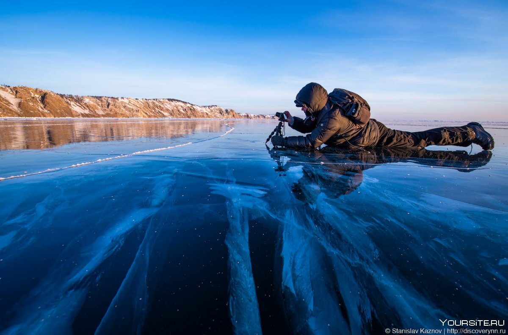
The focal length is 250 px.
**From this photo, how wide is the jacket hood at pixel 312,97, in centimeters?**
26 centimetres

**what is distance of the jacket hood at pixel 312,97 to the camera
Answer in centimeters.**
201 centimetres

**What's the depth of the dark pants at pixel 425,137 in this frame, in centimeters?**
247 centimetres

